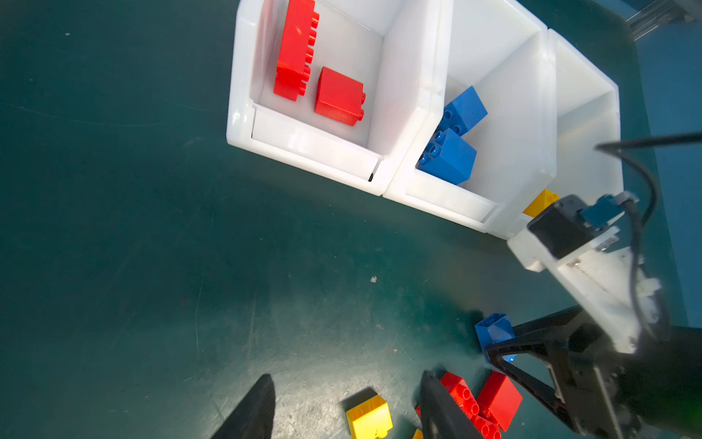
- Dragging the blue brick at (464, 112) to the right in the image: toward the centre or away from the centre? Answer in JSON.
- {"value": "away from the centre"}
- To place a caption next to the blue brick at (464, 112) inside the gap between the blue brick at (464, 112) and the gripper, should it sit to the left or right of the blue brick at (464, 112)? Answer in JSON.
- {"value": "left"}
